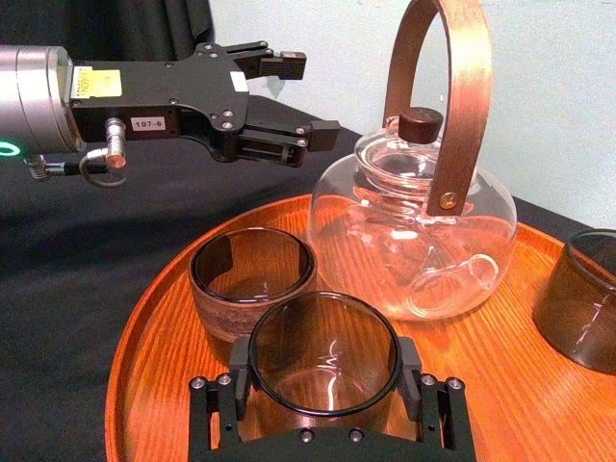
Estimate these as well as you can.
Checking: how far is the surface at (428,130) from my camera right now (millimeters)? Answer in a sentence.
The surface at (428,130) lies at roughly 224 mm from the camera.
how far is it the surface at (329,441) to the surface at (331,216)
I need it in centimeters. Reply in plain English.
Straight-line distance, the surface at (329,441) to the surface at (331,216): 14.6 cm.
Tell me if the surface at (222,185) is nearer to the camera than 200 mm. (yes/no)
no
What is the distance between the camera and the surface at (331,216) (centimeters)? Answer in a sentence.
Relative to the camera, the surface at (331,216) sits at a depth of 24.2 cm.
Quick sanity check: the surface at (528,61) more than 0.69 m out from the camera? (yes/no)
no
